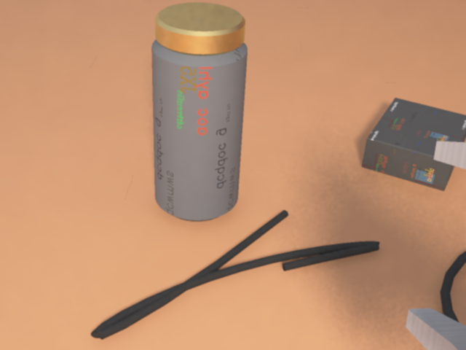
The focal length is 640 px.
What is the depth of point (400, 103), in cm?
55.7
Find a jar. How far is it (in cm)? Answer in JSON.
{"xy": [198, 109], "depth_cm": 39.3}
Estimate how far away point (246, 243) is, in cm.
42.4
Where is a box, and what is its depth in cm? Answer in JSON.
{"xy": [413, 143], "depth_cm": 50.0}
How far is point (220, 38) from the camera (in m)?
0.374
